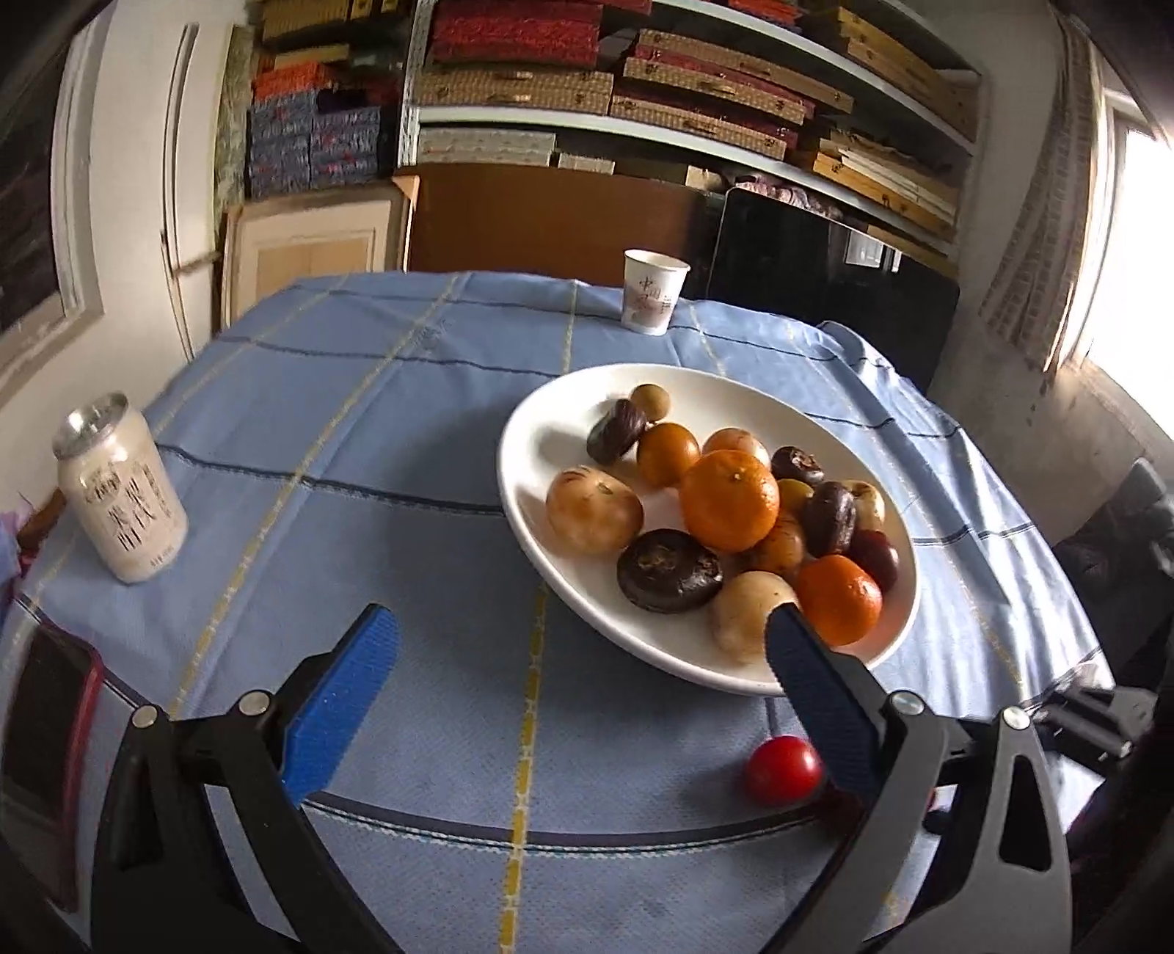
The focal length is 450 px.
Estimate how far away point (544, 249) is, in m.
1.152
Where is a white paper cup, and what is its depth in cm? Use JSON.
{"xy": [654, 276], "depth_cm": 43.6}
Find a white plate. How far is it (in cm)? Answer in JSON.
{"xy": [544, 439], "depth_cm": 26.1}
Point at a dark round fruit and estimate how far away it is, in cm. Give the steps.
Location: (666, 571)
Edge pixels: (630, 544), (705, 603)
Size in pixels = sqrt((705 - 630)^2 + (603 - 544)^2) = 95 px
Actual size: about 4.3 cm
Depth = focal length * actual size / size in pixels = 450 * 4.3 / 95 = 20.4 cm
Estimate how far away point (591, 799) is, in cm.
14.0
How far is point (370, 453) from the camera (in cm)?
26.6
